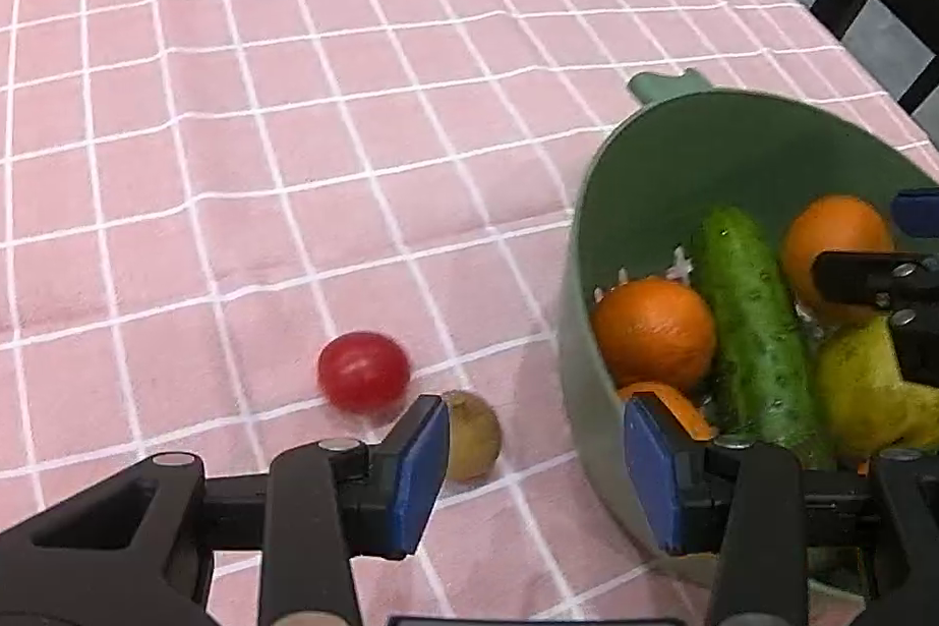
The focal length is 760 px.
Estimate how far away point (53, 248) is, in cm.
25.2
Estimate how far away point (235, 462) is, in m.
0.228
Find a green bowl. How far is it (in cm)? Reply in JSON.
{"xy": [704, 146], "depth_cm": 29.0}
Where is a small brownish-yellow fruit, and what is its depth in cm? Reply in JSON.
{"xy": [472, 425], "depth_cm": 23.6}
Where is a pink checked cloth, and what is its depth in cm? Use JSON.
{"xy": [65, 169], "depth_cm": 27.5}
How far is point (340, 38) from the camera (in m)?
0.366
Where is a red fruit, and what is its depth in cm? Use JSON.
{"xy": [365, 371], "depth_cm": 23.9}
